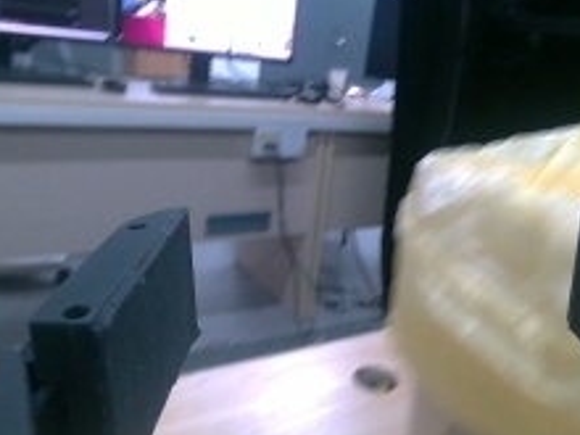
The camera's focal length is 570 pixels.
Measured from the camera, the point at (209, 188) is 1.628 m away.
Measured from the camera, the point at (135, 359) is 0.078 m away.
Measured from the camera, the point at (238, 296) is 2.054 m away.
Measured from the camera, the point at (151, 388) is 0.084 m away.
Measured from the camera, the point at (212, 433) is 0.507 m away.
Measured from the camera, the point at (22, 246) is 1.462 m away.
